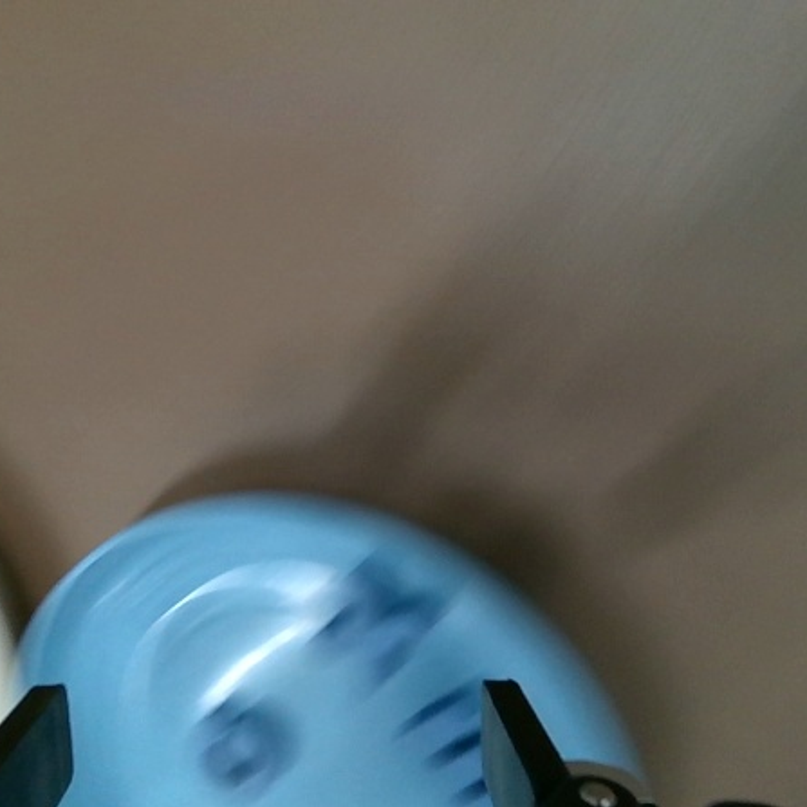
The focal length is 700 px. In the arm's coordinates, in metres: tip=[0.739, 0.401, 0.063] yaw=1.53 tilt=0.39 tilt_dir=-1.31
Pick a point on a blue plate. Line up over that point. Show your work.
Blue plate: at (273, 659)
Going straight down, the gripper lands at: (351, 593)
Gap right in the picture ~ -0.028 m
Gap up in the picture ~ -0.028 m
Picture right, in the arm's axes = (cos(yaw), sin(yaw)) = (cos(1.53), sin(1.53)) = (0.041, 0.999)
Picture up, in the arm's axes = (-sin(yaw), cos(yaw)) = (-0.999, 0.041)
Move = gap right * picture right + gap up * picture up = -0.028 * (0.041, 0.999) + (-0.028) * (-0.999, 0.041) = (0.027, -0.029) m
New position = tip + move = (0.739, 0.401) + (0.027, -0.029) = (0.766, 0.372) m
Distance to move = sqrt(0.027**2 + (-0.029)**2) = 0.040 m
Already lined up (within 0.02 m)? 0.040 >= 0.02, so no
